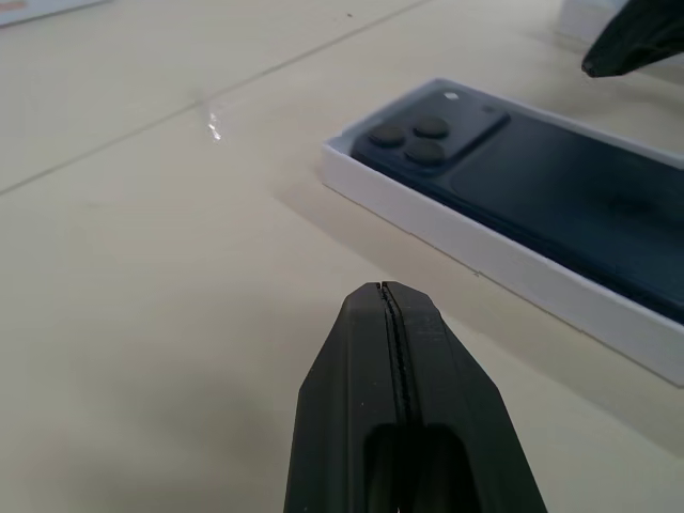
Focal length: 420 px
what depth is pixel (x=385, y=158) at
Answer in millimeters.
168 millimeters, roughly.
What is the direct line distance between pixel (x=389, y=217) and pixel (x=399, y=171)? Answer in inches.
Close to 0.8 inches.
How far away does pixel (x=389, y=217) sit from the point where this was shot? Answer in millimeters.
The depth is 171 millimeters.
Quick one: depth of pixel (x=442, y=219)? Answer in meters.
0.152 meters.
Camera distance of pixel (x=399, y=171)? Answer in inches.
Maybe 6.4 inches.
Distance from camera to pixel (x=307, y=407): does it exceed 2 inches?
Yes.
